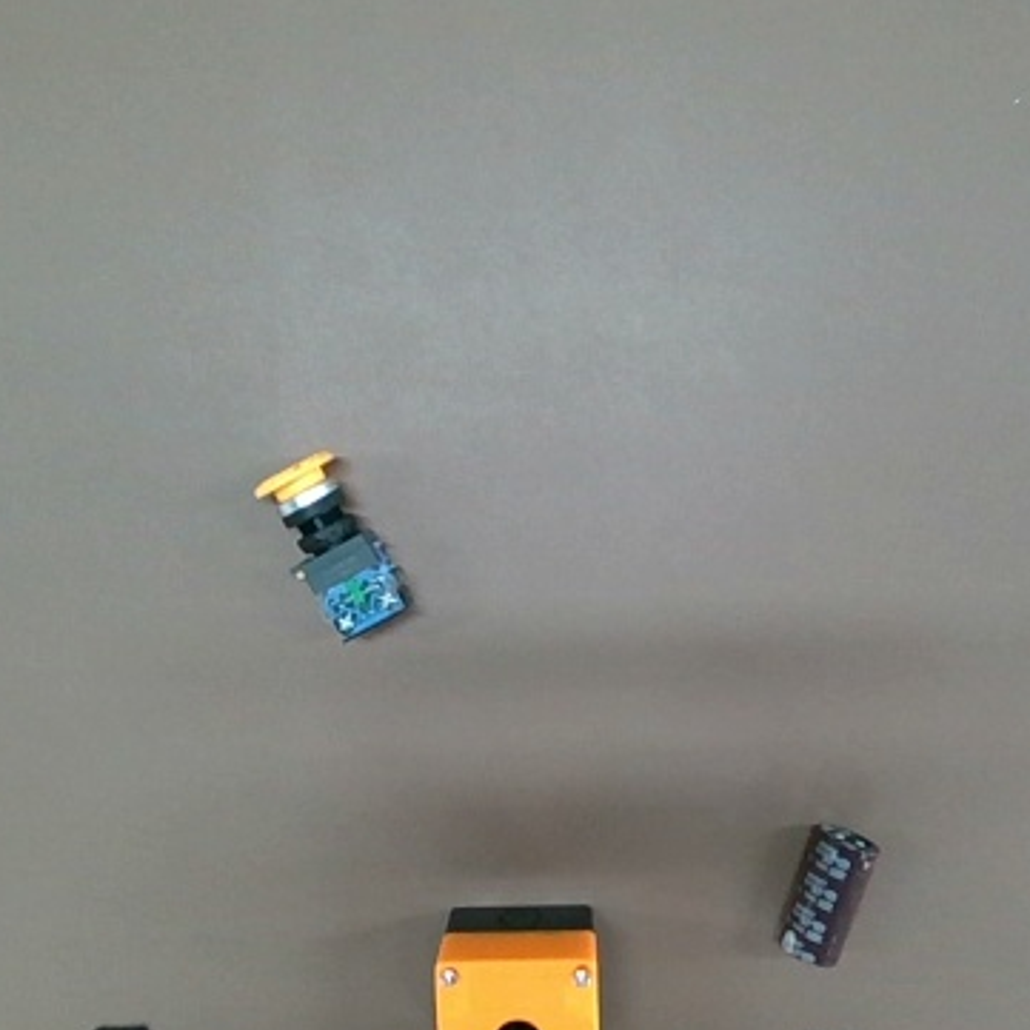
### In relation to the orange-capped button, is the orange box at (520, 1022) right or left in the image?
right

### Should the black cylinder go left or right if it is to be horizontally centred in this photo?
left

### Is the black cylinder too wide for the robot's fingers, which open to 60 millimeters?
No

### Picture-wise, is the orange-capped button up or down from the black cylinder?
up

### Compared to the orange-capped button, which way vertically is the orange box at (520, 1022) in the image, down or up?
down

